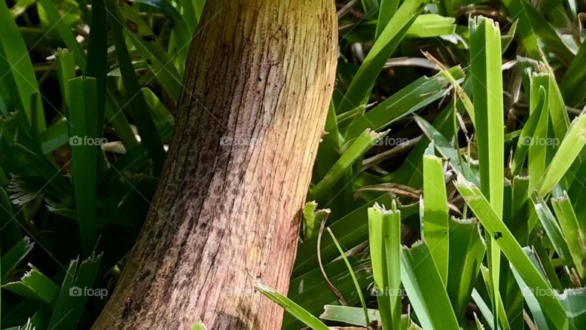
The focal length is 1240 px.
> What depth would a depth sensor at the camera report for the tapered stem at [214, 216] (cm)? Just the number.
24.0
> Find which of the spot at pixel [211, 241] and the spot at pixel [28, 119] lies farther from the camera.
spot at pixel [28, 119]
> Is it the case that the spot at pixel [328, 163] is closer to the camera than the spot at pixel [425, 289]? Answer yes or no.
no
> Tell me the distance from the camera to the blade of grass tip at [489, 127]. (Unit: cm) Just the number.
25.0
